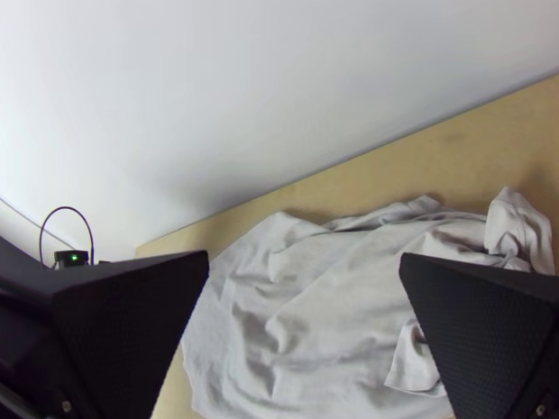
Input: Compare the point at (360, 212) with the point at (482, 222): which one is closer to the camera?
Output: point at (482, 222)
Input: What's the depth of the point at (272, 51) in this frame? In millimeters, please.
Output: 393
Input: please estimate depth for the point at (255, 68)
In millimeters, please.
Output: 416
